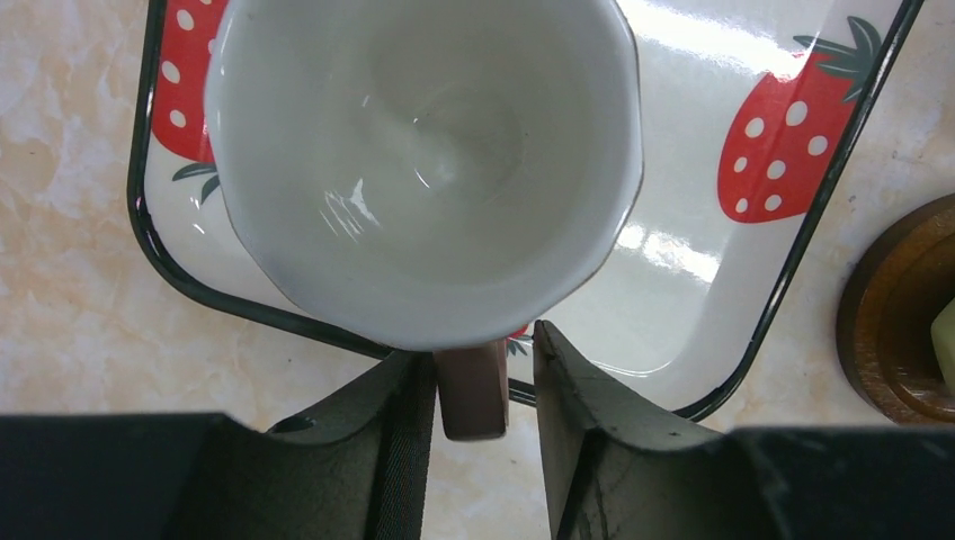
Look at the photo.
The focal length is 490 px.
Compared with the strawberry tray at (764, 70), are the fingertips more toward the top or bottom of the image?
bottom
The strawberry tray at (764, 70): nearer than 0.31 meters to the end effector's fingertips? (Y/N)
Y
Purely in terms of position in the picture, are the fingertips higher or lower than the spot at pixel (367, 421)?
higher
